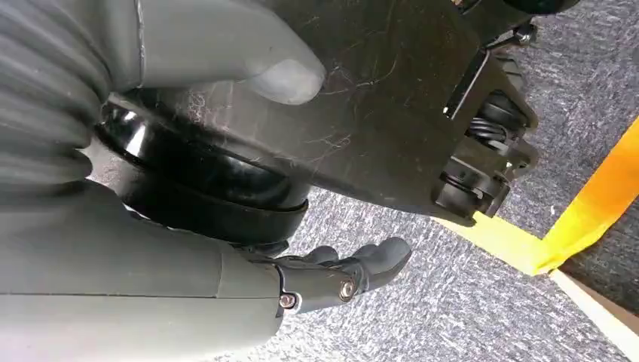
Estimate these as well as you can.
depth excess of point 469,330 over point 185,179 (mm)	364
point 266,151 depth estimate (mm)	93
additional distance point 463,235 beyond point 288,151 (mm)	377
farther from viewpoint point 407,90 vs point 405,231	point 405,231
